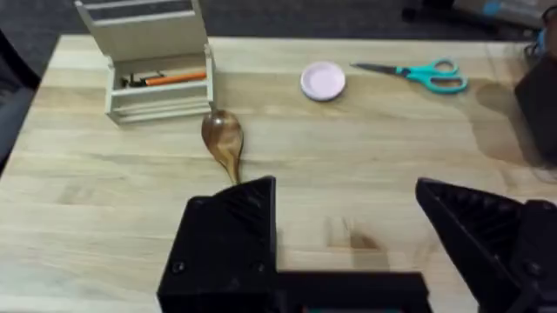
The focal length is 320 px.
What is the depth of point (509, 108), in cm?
56.0
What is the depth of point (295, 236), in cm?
48.2
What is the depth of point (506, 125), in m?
0.55
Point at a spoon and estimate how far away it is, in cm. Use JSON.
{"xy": [221, 129], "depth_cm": 54.5}
